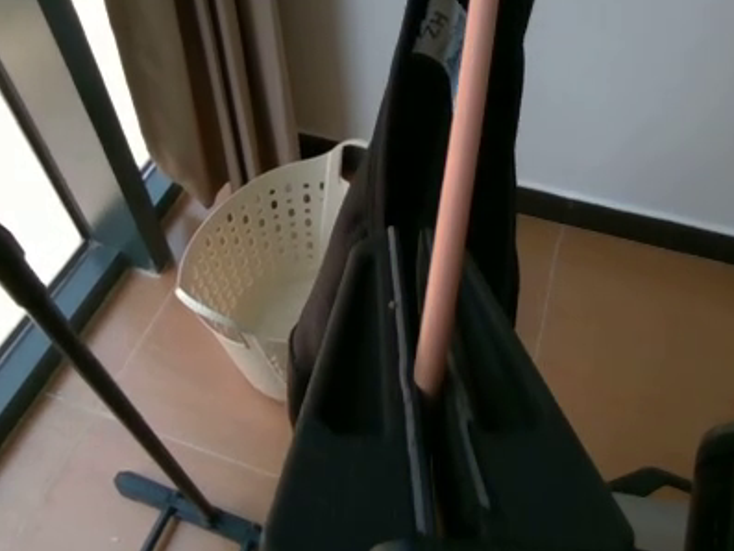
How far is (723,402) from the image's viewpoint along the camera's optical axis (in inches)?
48.01

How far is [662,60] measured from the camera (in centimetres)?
112.4

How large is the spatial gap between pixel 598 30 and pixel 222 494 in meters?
1.123

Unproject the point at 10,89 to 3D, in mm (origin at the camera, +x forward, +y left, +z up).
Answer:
(1052, 636, 332)

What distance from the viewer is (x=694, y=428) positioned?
3.882 ft

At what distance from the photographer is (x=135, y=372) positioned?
1.267m

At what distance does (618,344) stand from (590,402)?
163mm

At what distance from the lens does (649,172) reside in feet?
4.349

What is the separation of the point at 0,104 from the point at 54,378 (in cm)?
55.5

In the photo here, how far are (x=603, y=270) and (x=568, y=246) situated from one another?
0.101 metres

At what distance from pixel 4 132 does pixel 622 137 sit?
1246 millimetres

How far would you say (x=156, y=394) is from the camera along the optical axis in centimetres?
123.8

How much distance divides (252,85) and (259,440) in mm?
732

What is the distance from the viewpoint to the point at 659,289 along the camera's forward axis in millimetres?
1391

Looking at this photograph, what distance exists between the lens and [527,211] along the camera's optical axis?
1502mm

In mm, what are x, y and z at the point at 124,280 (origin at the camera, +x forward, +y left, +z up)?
(1418, 578, -11)

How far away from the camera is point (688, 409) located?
120.9cm

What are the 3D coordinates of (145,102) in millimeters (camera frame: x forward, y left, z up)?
(1226, 458, 357)
